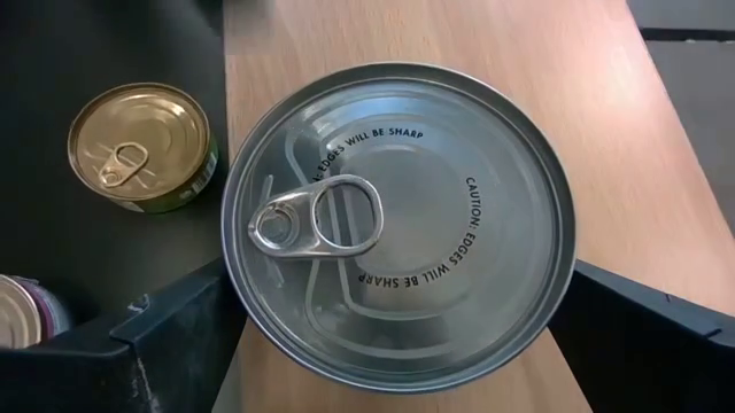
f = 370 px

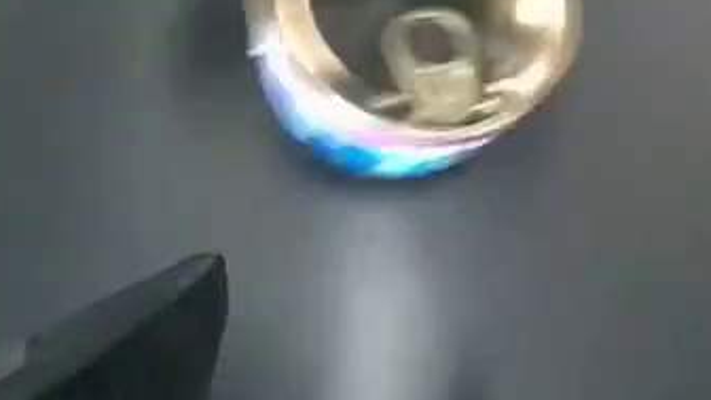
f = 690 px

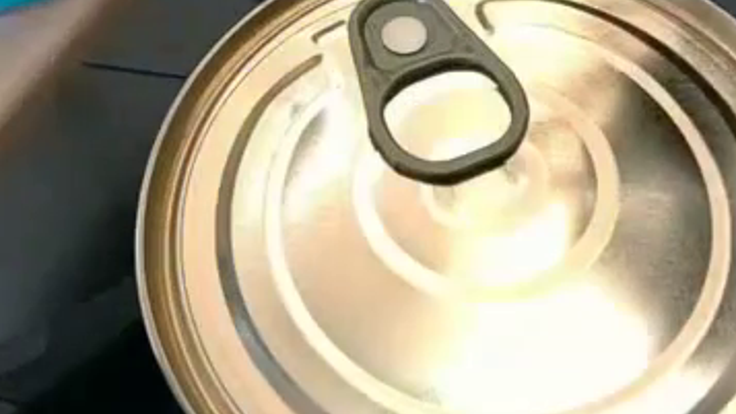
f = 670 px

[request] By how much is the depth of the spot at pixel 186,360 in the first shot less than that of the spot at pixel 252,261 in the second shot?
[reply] 4.9 inches.
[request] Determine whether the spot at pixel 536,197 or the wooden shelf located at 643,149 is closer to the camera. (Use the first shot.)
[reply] The spot at pixel 536,197.
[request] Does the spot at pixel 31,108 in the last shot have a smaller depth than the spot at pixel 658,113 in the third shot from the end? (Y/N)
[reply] N.
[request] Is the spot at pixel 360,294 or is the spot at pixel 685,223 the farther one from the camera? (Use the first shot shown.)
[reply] The spot at pixel 685,223.
